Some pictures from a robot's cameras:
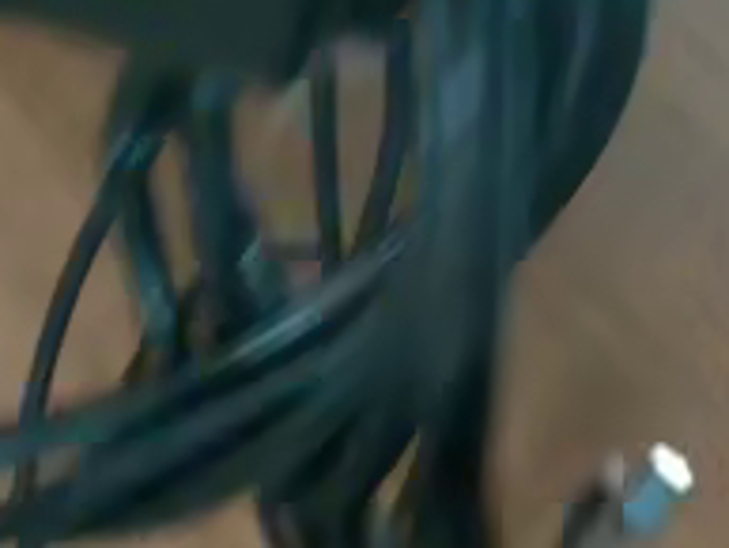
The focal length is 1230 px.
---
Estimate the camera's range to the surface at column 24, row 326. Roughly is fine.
21in
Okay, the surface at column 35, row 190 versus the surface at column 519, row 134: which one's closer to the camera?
the surface at column 519, row 134
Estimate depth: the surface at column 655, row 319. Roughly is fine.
22in
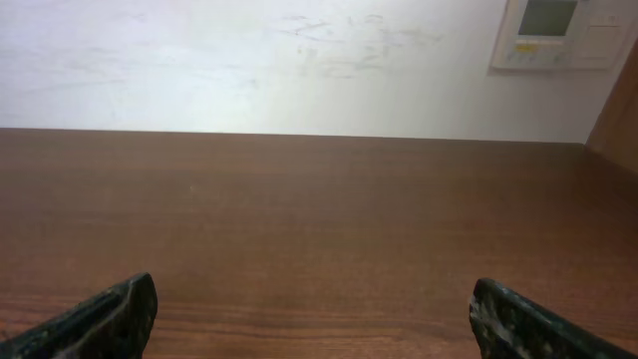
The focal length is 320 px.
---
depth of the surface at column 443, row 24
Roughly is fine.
21in
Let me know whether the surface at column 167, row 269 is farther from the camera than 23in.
no
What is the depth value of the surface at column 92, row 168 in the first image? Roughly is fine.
22in
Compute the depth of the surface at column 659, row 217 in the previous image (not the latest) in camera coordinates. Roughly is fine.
23in
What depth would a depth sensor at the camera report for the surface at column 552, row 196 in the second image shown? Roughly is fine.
18in
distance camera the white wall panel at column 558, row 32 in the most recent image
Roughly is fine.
21in
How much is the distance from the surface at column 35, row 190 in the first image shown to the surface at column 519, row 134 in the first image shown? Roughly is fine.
19in
